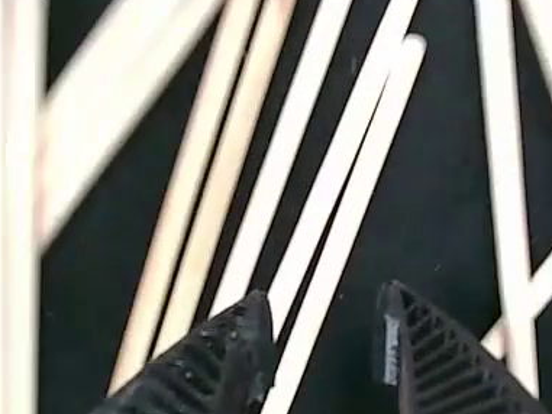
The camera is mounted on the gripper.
Question: how far the spot at (442, 39) from the chopsticks at (362, 190)
a: 7 centimetres
b: 4 centimetres
c: 2 centimetres
d: 12 centimetres
Answer: b

Question: Say the depth of the chopsticks at (362, 190).
a: 15 centimetres
b: 25 centimetres
Answer: a

Question: What is the depth value of the spot at (500, 197)?
a: 14 centimetres
b: 8 centimetres
Answer: a

Question: What depth would a depth sensor at the camera report for the spot at (205, 38)?
a: 126 centimetres
b: 61 centimetres
c: 14 centimetres
d: 30 centimetres
Answer: c

